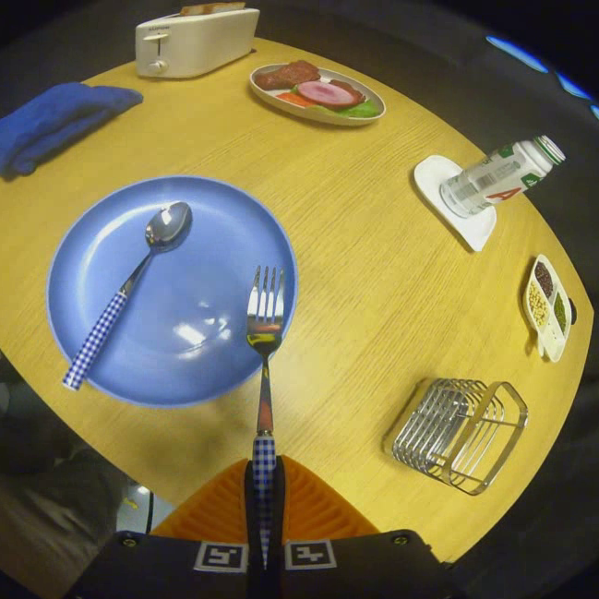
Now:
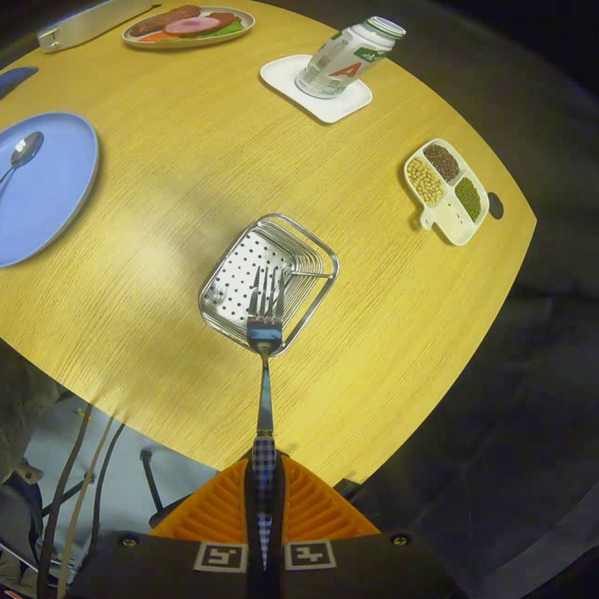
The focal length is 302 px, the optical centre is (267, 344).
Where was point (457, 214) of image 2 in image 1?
[552, 331]
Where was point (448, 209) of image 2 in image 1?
[548, 329]
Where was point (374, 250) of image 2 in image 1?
[506, 380]
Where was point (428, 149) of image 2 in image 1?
[536, 269]
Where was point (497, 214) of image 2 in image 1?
[573, 319]
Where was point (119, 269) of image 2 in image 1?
[306, 416]
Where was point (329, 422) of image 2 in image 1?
[453, 532]
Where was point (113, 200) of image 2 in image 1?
[299, 331]
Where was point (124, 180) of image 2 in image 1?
[309, 306]
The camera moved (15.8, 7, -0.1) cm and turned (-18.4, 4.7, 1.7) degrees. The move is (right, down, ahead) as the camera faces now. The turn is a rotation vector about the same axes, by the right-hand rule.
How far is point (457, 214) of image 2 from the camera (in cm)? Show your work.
In image 1: (552, 331)
Lens distortion: too large to triangulate
Estimated depth: about 32.6 cm
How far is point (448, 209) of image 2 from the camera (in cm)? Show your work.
In image 1: (548, 329)
Lens distortion: too large to triangulate
Estimated depth: about 32.0 cm
